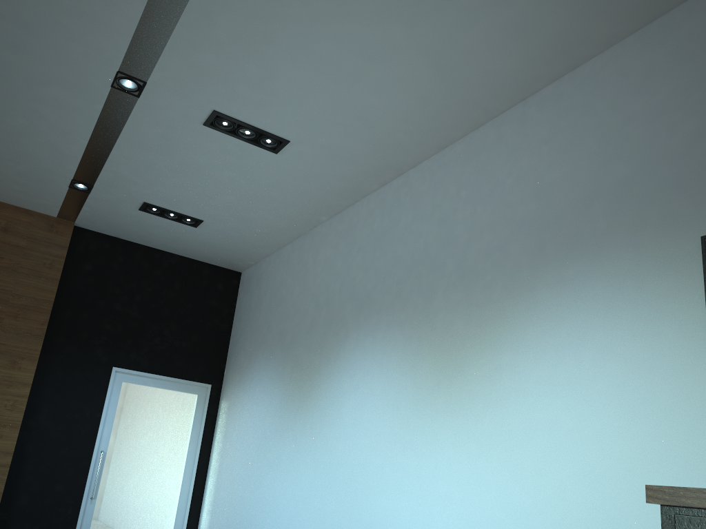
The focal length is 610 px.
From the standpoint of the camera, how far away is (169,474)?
7220 mm

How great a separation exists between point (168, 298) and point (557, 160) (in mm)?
5357

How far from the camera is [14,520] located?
630 cm

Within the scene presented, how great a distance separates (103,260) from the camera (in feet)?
24.0

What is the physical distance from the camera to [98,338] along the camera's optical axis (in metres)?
7.09

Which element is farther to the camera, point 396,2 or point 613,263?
point 396,2

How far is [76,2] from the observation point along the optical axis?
366 cm

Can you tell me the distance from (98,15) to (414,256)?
2.69 metres

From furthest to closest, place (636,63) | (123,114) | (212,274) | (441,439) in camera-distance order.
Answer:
(212,274) → (123,114) → (441,439) → (636,63)

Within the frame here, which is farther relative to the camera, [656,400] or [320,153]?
[320,153]

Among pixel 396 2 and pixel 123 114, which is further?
pixel 123 114

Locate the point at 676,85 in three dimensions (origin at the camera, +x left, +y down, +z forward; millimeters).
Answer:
(-1645, -1058, 3110)

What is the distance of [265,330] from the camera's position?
700 cm

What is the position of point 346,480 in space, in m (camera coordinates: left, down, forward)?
(0.05, 1.47, 4.79)

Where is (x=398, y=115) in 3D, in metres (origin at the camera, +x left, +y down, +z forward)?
(-0.33, -1.28, 4.41)

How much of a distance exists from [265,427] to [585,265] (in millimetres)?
4030

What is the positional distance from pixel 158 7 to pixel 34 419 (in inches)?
190

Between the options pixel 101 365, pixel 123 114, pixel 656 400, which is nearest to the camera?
pixel 656 400

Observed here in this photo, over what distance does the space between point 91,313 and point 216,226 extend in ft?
6.02

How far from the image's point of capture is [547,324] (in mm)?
3436

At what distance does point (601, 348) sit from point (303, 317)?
3591mm

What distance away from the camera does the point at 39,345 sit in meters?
6.66

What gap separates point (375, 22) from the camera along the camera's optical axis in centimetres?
356
